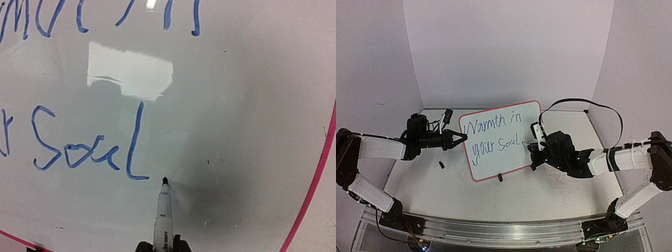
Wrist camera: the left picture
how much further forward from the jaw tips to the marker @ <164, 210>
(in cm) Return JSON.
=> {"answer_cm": 2.4}
